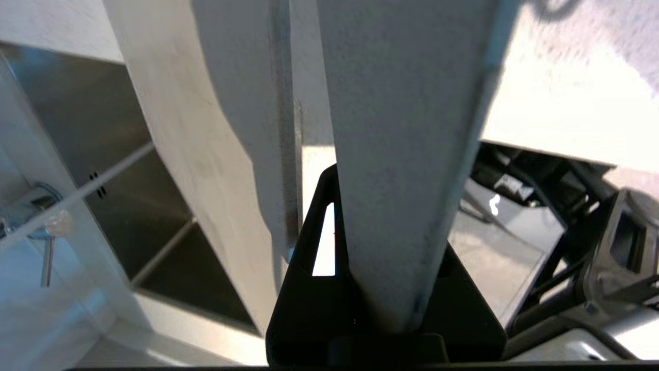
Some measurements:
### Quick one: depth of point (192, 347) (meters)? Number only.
0.855

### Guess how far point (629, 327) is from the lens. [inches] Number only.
12.5

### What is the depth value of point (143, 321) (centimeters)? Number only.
85.3

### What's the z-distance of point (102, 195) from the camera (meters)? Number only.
0.606

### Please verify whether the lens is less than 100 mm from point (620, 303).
no

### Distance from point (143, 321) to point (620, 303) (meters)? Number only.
0.967

